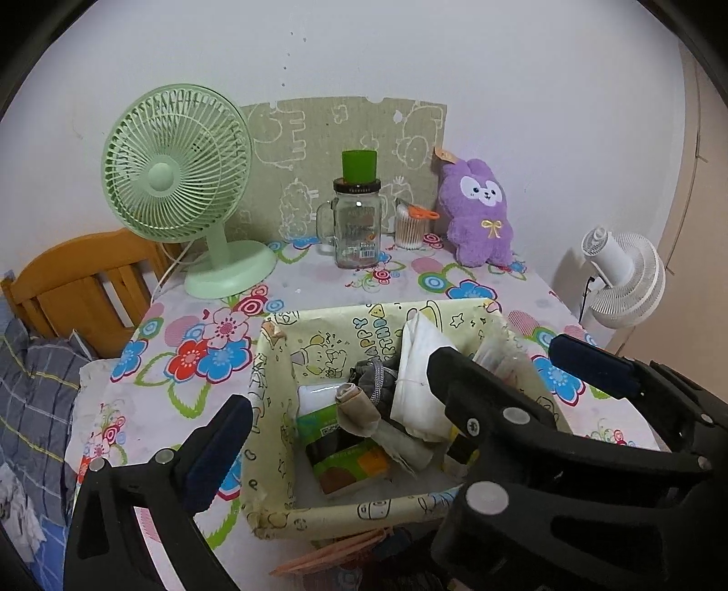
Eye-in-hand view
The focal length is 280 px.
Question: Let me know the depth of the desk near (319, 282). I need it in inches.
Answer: 16.9 in

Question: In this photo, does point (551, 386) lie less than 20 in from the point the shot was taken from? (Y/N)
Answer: Y

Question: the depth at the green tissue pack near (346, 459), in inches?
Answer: 7.4 in

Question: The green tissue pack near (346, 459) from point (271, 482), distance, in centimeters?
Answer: 6.8 cm

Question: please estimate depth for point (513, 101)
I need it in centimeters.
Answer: 39.7 cm

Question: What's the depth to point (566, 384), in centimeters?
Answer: 27.3 cm

